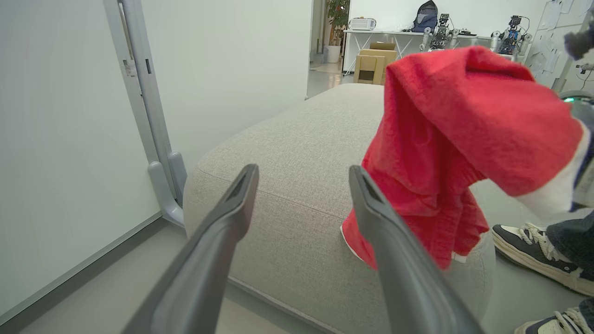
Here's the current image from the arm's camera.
Prompt: Give a pixel on the seat, and its distance along the optical axis in centimetres.
Response: (287, 153), 42.7 centimetres

